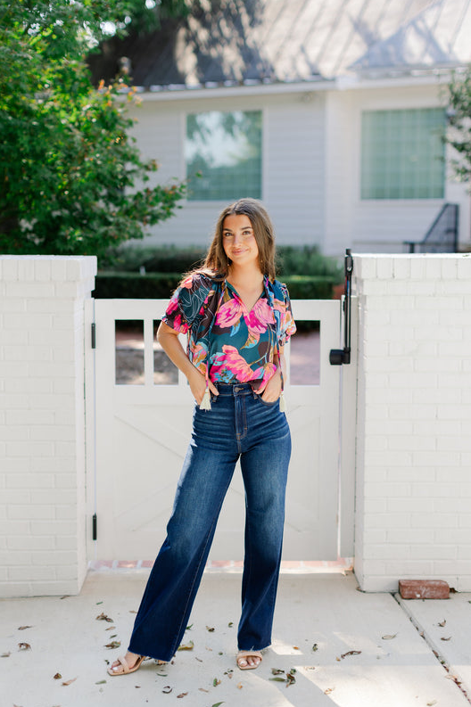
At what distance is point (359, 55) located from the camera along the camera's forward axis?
14496 mm

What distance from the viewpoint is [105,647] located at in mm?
3401

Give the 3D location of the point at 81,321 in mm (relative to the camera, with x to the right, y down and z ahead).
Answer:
(-763, -159, 3998)

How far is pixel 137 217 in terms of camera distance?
7.42 metres

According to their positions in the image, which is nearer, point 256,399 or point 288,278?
point 256,399

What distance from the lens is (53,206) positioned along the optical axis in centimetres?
668

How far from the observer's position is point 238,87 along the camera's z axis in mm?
14755

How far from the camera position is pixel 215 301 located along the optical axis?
10.4ft

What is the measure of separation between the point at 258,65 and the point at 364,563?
12.9 metres

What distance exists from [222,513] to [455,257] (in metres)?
1.76

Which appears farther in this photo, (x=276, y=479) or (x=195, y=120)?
(x=195, y=120)

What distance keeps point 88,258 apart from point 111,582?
1.65m

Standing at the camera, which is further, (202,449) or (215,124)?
(215,124)

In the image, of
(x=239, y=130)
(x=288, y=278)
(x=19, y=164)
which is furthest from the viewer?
(x=239, y=130)

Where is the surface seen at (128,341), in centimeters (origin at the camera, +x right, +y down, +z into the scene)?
(-164, -19, 1227)

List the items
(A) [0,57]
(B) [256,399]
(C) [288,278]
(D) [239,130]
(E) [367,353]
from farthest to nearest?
(D) [239,130]
(C) [288,278]
(A) [0,57]
(E) [367,353]
(B) [256,399]

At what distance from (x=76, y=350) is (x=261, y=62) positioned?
1262 cm

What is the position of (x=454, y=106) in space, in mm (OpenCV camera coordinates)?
(3419, -3857, 12582)

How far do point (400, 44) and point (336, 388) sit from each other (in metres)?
11.8

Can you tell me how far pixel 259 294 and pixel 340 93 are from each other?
12388 mm

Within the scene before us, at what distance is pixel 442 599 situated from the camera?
12.9 feet

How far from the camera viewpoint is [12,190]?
6.57 metres

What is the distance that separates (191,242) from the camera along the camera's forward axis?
15.7m
